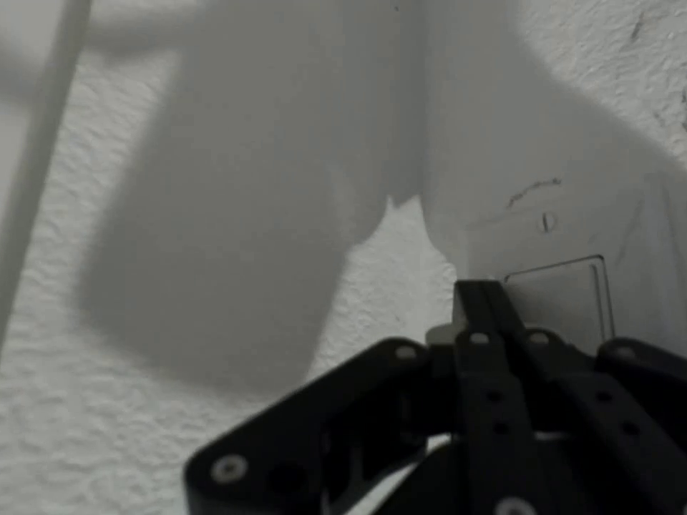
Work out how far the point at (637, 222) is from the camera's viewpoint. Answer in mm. 150 millimetres
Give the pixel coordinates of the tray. I don't see any tray in this image.
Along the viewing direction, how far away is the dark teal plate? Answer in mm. This photo doesn't show any dark teal plate.
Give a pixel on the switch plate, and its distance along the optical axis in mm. (577, 245), 160 millimetres
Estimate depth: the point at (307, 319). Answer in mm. 164 millimetres
